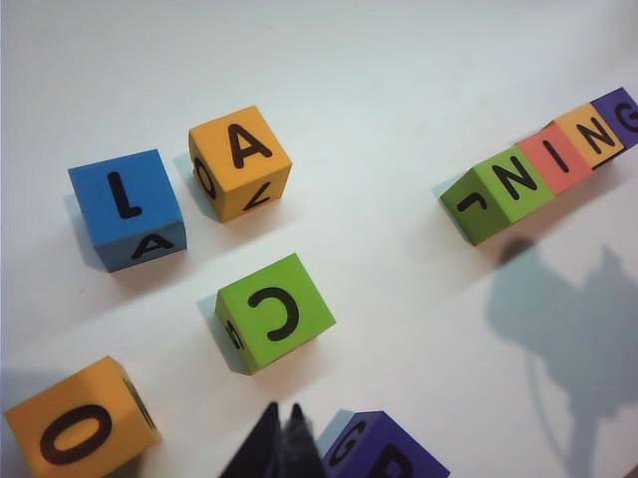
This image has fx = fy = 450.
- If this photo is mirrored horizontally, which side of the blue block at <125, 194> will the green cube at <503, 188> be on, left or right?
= left
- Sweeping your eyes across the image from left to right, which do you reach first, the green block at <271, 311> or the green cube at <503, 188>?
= the green block
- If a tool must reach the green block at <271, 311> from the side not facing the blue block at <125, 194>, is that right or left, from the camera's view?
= right
